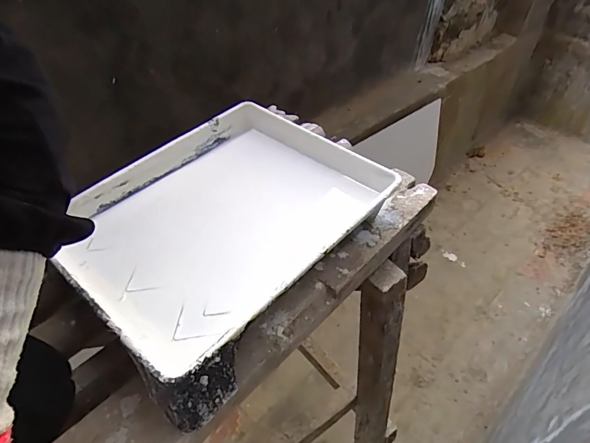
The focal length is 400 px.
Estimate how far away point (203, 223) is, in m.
0.455
